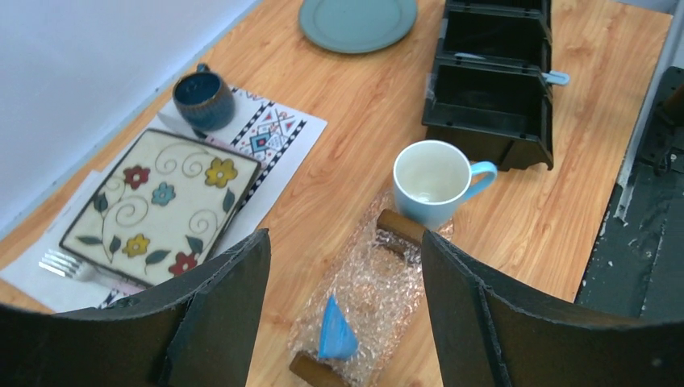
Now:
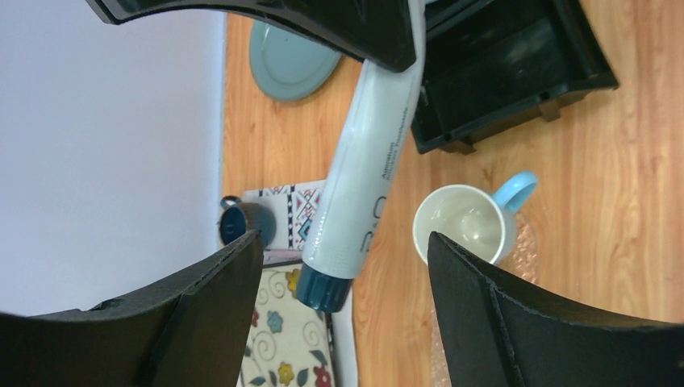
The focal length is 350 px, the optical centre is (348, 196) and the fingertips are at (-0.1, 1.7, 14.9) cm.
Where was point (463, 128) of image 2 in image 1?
[463, 124]
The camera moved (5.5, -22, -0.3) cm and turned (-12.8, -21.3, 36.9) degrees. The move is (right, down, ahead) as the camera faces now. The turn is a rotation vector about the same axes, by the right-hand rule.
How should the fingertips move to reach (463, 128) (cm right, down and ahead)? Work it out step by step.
Same point in image 1: (463, 124)
Lens distortion: small
Without the rotation = (463, 124) rotated by (12.8, 21.3, -36.9) degrees = (524, -105)
Parallax in y = -105 - 128 = -233 px
Pixels from centre = -105 - 196 = -301 px
Depth = (focal length * move down - pixels from centre * move ahead) / parallax = (350 * (-22) - (-301) * (-0.3)) / (-233) = (-7700 - 90.3) / (-233) = -7790.3 / (-233) = 33.4 cm
Right of the camera = (x - centre x) * depth / focal length = (463 - 348) * 33.4 / 350 = 11.0 cm
Down from the camera = (y - centre y) * depth / focal length = (128 - 196) * 33.4 / 350 = -6.5 cm
From the fingertips = (right, down, depth) - fingertips = (11.0, -6.5, 33.4) - (-0.1, 1.7, 14.9) = (11.1, -8.2, 18.5) cm
Between the fingers? no
